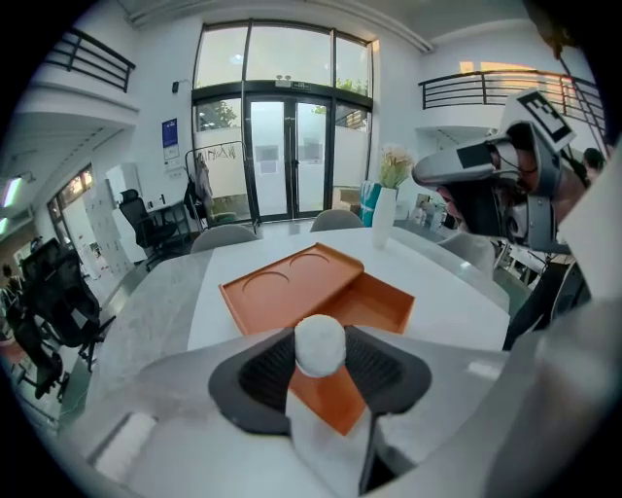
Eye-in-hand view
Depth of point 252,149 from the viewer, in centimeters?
207.4 cm

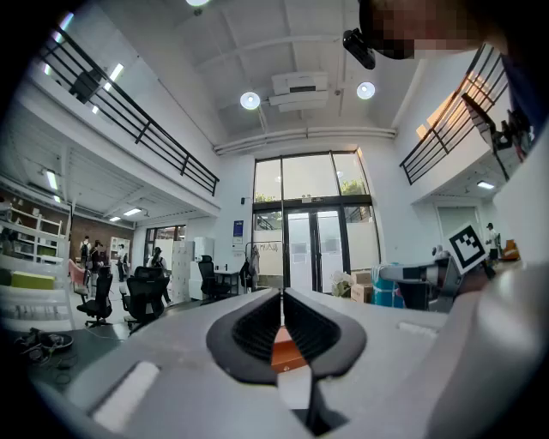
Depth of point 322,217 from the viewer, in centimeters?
323.1 cm

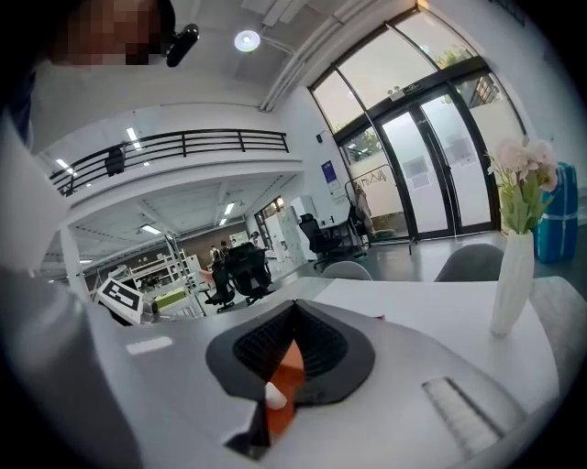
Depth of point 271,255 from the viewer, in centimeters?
565.0 cm

